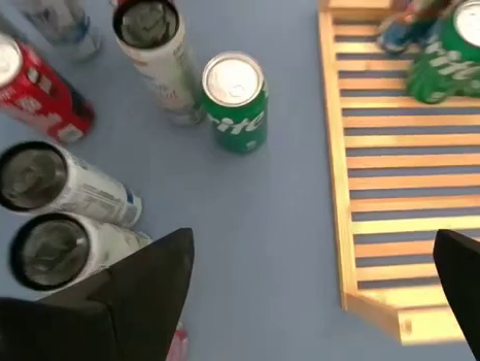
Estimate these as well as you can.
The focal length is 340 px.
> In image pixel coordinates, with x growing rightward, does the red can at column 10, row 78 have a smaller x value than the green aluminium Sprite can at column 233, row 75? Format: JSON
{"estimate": "yes"}
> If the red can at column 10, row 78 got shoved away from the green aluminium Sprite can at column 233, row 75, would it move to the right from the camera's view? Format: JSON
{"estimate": "no"}
